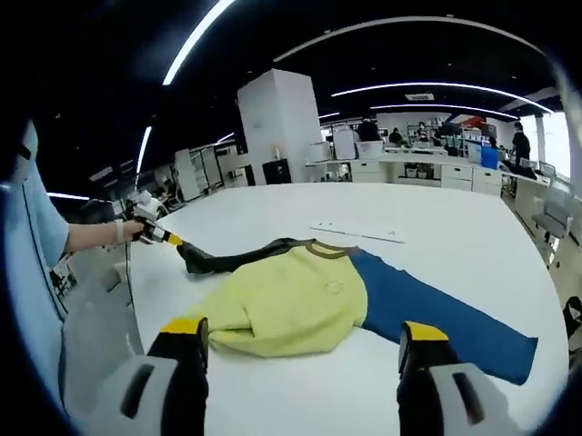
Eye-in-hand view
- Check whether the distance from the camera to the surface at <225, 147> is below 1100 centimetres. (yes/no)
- yes
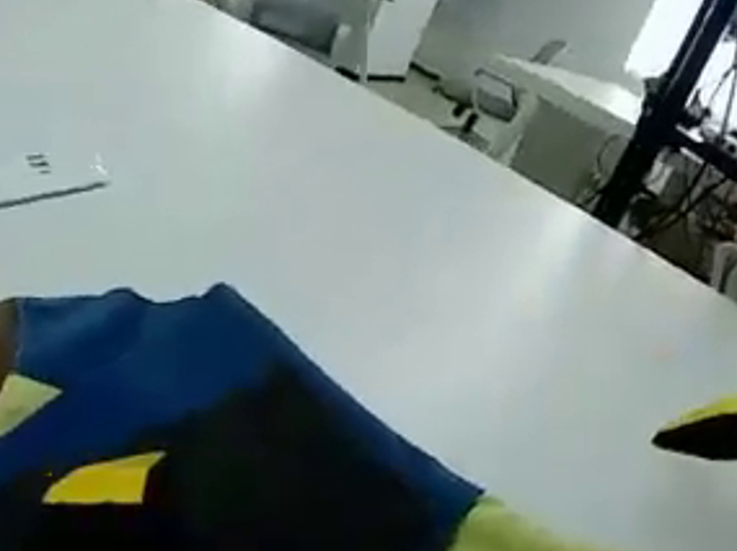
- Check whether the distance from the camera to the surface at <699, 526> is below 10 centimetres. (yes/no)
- no
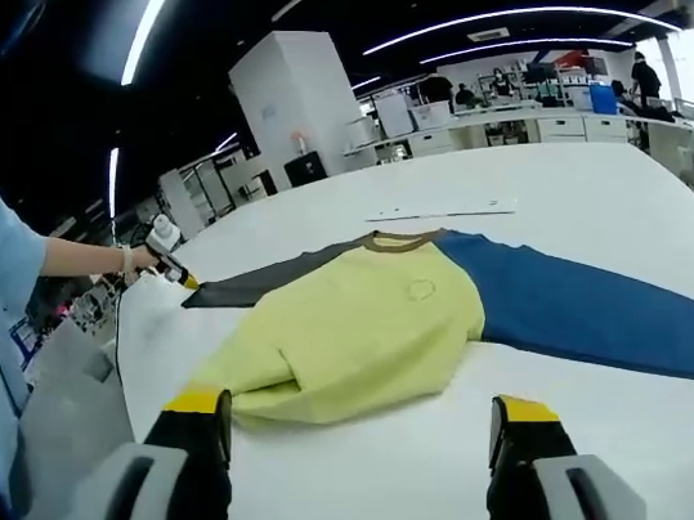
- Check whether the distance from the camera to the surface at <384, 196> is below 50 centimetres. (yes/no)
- no
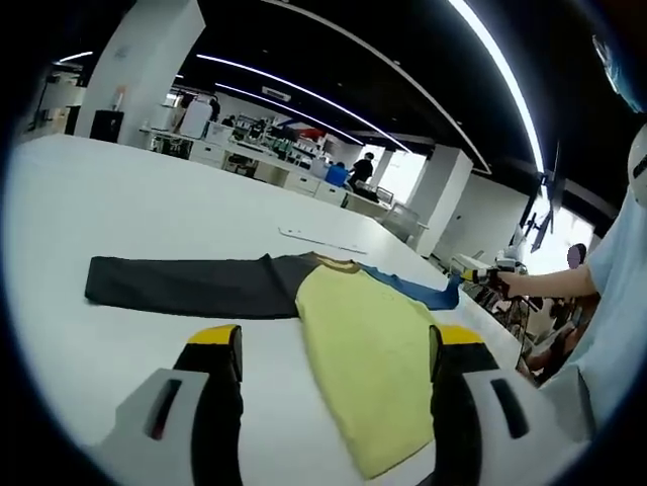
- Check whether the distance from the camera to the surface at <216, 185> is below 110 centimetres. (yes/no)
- yes
